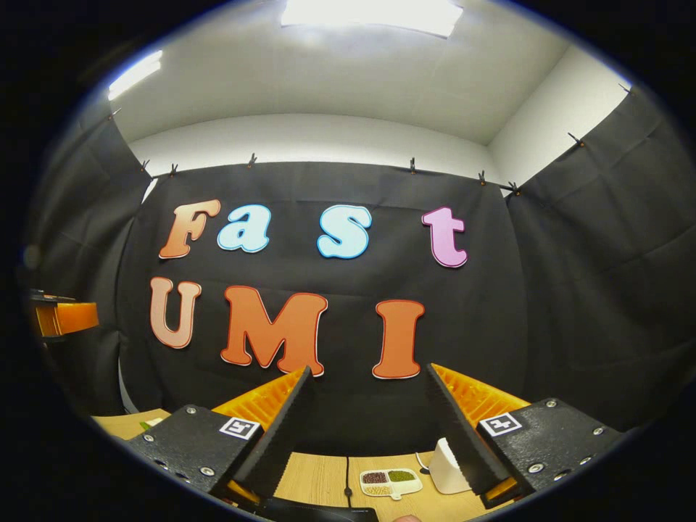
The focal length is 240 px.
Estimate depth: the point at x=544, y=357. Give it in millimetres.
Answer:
525mm
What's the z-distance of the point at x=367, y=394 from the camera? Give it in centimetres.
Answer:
58cm
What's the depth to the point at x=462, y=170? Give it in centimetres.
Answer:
185cm
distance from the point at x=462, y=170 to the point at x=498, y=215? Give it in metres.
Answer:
1.34m
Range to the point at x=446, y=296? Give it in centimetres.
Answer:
69cm
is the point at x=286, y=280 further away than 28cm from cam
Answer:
yes
